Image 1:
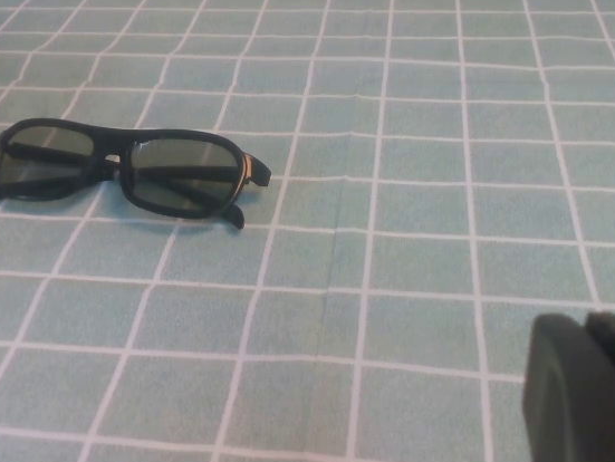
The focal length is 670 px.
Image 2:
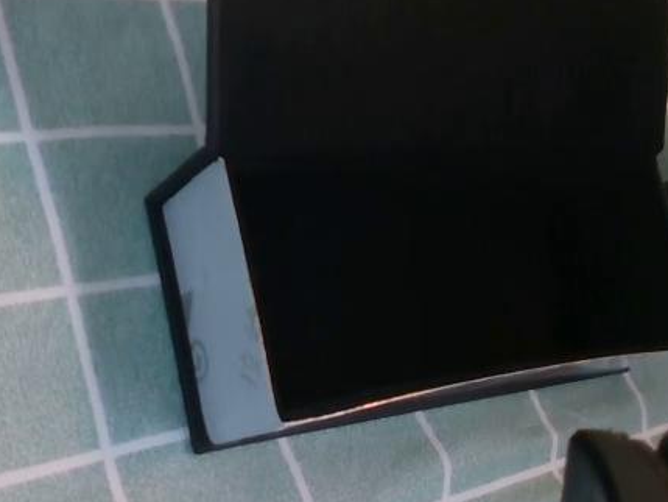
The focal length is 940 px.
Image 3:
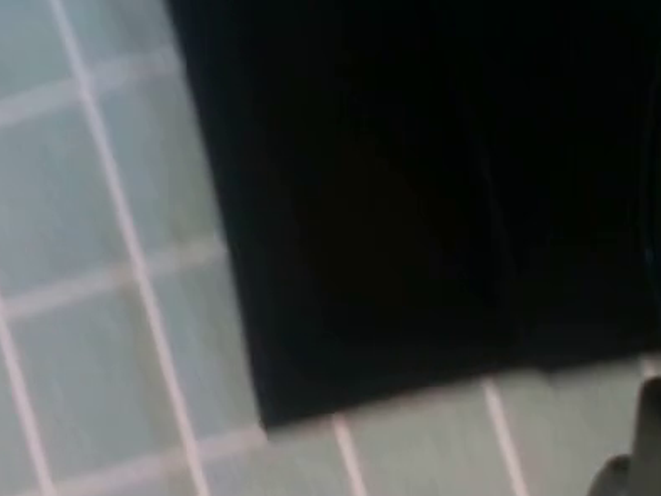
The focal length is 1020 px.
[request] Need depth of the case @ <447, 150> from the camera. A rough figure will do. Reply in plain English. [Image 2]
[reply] 26 centimetres, roughly.
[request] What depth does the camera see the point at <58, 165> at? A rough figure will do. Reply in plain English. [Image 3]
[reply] 29 centimetres or so.
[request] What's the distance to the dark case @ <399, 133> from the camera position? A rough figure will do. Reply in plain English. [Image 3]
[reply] Looks like 26 centimetres.
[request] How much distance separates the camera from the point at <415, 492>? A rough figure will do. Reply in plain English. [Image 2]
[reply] Approximately 26 centimetres.
